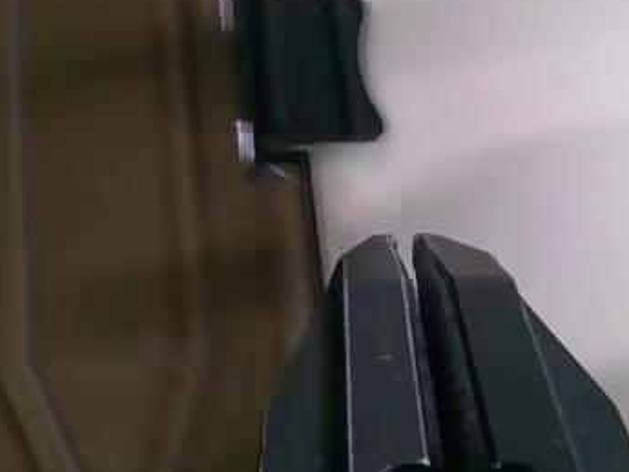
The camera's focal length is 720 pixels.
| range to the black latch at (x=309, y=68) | 12.9 cm |
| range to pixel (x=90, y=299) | 11.5 cm |
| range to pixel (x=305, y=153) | 12.6 cm |
